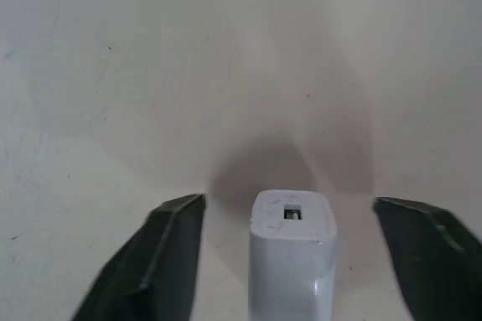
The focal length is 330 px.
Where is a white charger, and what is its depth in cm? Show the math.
Position in the image: (293, 229)
Edges: (249, 277), (333, 278)
Apparent span = √((333 - 249)² + (278 - 277)²) = 84 px
True span ≈ 2.2 cm
Depth = focal length × true span / apparent span = 330 × 2.2 / 84 = 8.6 cm
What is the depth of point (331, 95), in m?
0.105
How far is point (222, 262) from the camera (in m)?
0.119
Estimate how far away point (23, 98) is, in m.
0.109
